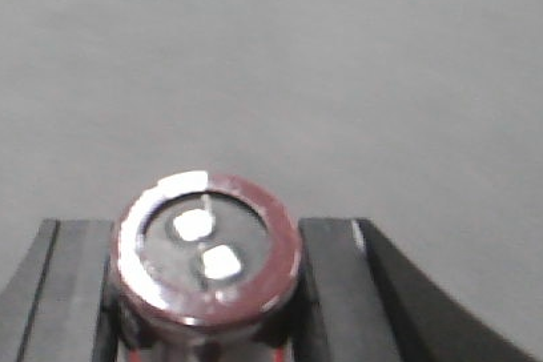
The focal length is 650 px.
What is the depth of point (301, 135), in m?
0.552
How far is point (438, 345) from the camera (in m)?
0.076
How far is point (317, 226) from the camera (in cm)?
10.4
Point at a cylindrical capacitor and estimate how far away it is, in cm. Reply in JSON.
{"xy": [206, 244], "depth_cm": 10.0}
